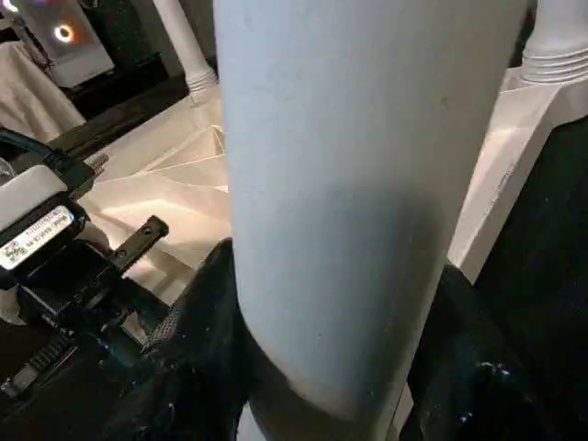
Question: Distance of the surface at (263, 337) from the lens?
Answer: 6.7 cm

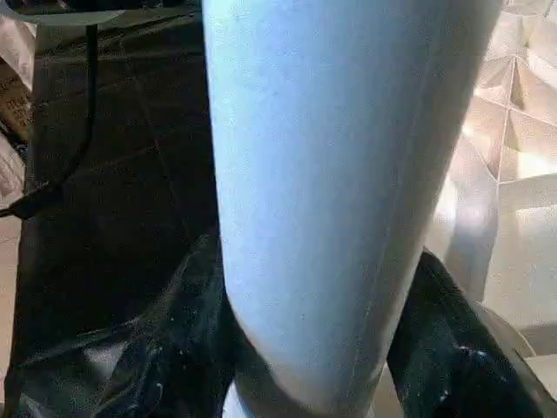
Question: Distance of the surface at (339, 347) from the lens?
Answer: 6.8 cm

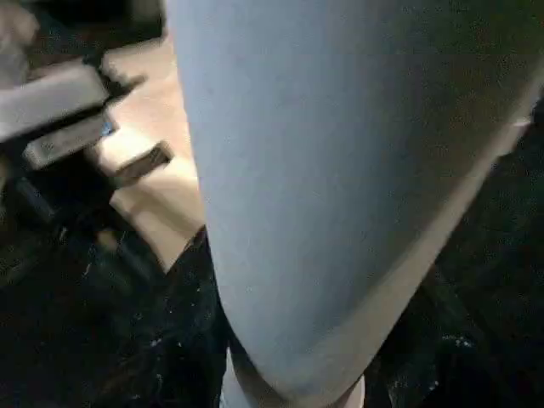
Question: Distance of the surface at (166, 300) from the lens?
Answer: 6.8 cm

